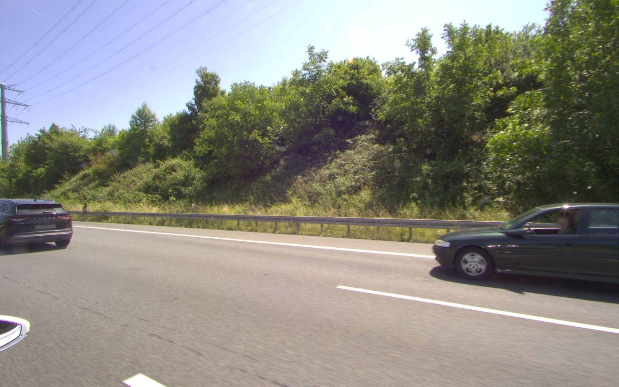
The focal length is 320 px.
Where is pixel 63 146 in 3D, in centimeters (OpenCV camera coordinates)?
(-3749, -767, 4805)

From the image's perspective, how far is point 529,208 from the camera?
42.4ft

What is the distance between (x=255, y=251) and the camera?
960cm

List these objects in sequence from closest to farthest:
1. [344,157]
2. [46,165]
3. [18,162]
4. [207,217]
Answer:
[207,217] < [344,157] < [46,165] < [18,162]

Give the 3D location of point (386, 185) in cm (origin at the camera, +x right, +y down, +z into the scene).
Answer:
(418, -74, 1724)

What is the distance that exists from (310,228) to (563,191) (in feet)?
33.2

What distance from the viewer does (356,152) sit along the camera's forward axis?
830 inches

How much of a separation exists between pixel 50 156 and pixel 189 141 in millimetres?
28876

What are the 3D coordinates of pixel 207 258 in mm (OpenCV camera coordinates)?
(-2730, 1510, 8410)

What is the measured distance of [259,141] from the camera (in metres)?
23.2

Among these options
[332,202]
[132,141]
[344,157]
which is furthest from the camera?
[132,141]

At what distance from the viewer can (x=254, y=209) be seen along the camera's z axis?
18163 millimetres

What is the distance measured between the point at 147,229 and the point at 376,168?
1334 cm

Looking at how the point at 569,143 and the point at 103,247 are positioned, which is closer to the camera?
the point at 103,247

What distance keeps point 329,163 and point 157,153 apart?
26.1 metres

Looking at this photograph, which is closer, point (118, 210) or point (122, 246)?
point (122, 246)

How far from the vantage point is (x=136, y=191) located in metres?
27.4

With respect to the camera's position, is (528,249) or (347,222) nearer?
(528,249)

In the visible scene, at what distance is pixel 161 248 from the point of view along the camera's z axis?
33.9 ft

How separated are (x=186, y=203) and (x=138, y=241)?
12.9 metres

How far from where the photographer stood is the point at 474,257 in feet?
19.3

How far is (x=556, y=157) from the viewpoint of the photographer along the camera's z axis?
11.9 metres

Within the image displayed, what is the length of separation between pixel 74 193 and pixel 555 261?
4595cm
